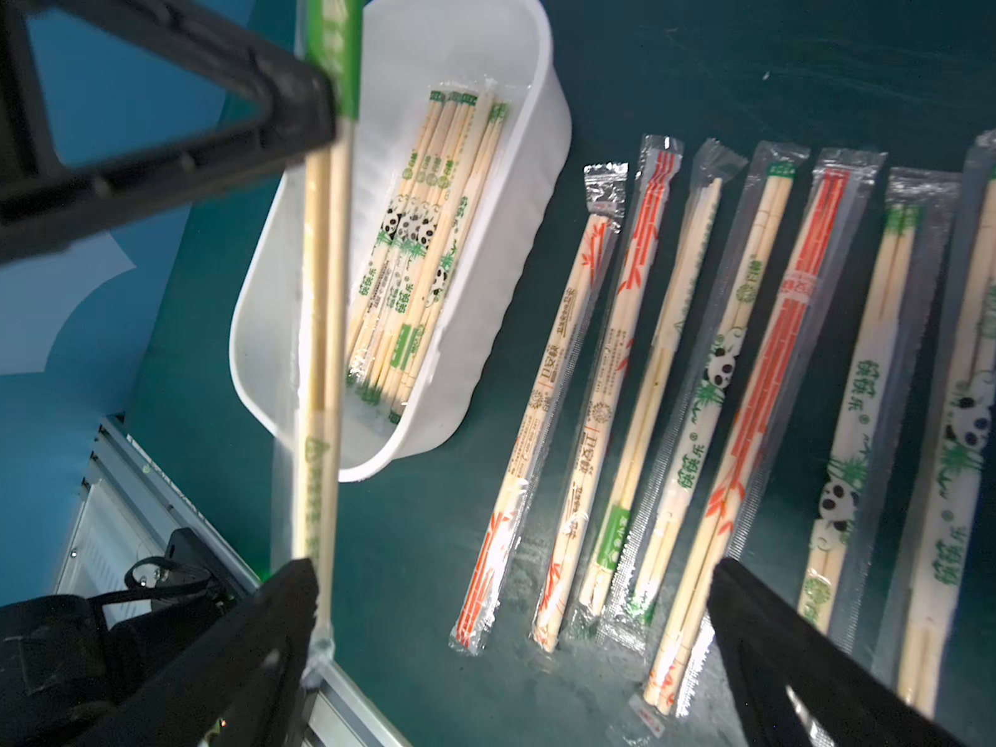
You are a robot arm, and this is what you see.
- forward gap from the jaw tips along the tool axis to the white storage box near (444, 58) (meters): 0.287
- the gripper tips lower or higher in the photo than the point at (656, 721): higher
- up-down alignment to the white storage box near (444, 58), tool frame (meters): up by 0.131
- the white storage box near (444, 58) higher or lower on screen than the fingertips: higher
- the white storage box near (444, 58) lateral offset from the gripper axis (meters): left by 0.044
